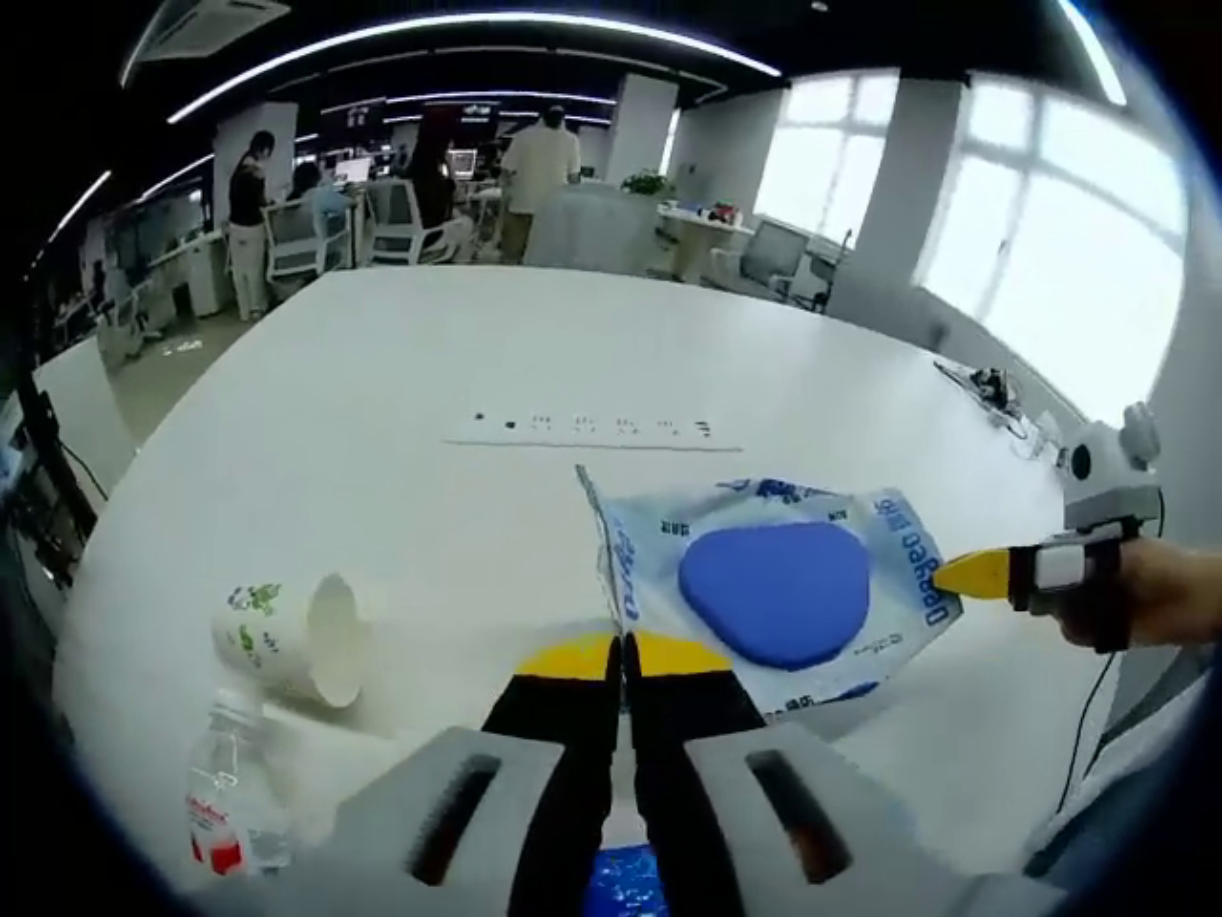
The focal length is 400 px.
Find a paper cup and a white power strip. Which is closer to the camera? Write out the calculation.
Paper cup: at (302, 644), depth ≈ 12.3 cm
White power strip: at (485, 428), depth ≈ 35.8 cm
Compare the depths: 12.3 < 35.8
Answer: paper cup
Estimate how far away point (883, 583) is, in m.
0.17
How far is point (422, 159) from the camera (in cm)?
179.5
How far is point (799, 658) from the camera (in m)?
0.14
